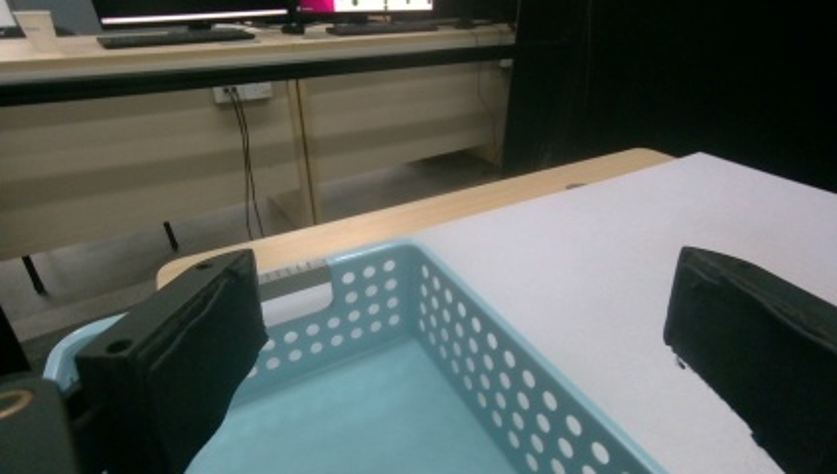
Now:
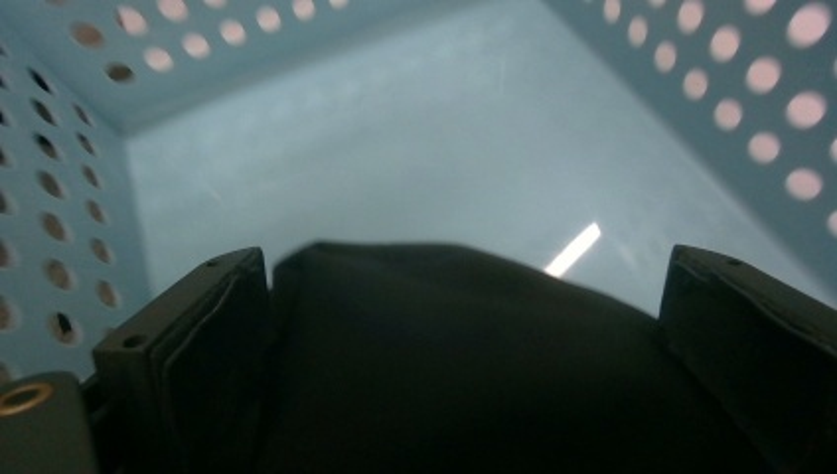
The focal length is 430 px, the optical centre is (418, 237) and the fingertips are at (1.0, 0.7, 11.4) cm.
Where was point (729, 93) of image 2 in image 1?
[510, 428]
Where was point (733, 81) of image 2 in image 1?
[509, 422]
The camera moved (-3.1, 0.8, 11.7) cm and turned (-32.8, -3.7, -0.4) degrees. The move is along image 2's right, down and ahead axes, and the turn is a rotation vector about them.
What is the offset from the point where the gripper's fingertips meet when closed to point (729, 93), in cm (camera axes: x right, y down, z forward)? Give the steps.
Same point in image 1: (510, 428)
Lens distortion: small
With the camera's turn undone = (510, 428) rotated by (32.8, 3.7, 0.4) degrees = (532, 171)
Parallax in x = 532 - 729 = -197 px
Pixels from centre = 532 - 418 = 114 px
Depth = (focal length * move right - pixels from centre * move ahead) / parallax = (430 * (-3.1) - 114 * 11.7) / (-197) = (-1333 - 1333.8) / (-197) = -2666.8 / (-197) = 13.5 cm
Right of the camera: about 9.9 cm
Down from the camera: about -4.6 cm
From the fingertips = (right, down, depth) - fingertips = (9.9, -4.6, 13.5) - (1.0, 0.7, 11.4) = (8.9, -5.3, 2.1) cm
Would the fingertips close on that exact spot? no
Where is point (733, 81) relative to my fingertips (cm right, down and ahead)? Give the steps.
Same point in image 1: (509, 422)
Lens distortion: small
With the camera's turn undone = (509, 422) rotated by (32.8, 3.7, 0.4) degrees = (531, 166)
Parallax in x = 531 - 733 = -202 px
Pixels from centre = 531 - 418 = 113 px
Depth = (focal length * move right - pixels from centre * move ahead) / parallax = (430 * (-3.1) - 113 * 11.7) / (-202) = (-1333 - 1322.1) / (-202) = -2655.1 / (-202) = 13.1 cm
Right of the camera = (x - centre x) * depth / focal length = (733 - 418) * 13.1 / 430 = 9.6 cm
Down from the camera = (y - centre y) * depth / focal length = (81 - 237) * 13.1 / 430 = -4.8 cm
From the fingertips = (right, down, depth) - fingertips = (9.6, -4.8, 13.1) - (1.0, 0.7, 11.4) = (8.6, -5.5, 1.7) cm
Would the fingertips close on that exact spot? no
